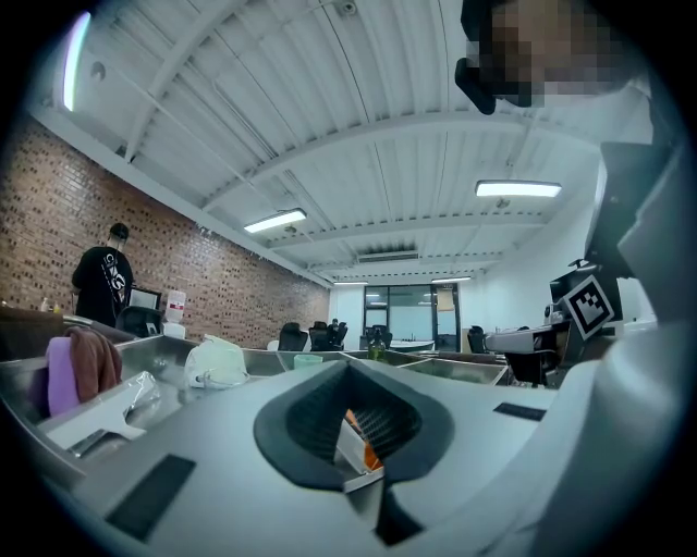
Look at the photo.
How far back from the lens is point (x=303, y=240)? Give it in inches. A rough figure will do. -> 160 inches
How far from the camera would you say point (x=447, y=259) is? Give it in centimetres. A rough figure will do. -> 456 centimetres
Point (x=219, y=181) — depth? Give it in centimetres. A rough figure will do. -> 221 centimetres
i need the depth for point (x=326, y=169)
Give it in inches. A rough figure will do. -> 84 inches
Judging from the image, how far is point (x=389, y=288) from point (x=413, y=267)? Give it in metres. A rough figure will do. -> 1.07 metres
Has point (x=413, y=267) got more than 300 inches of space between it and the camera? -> no
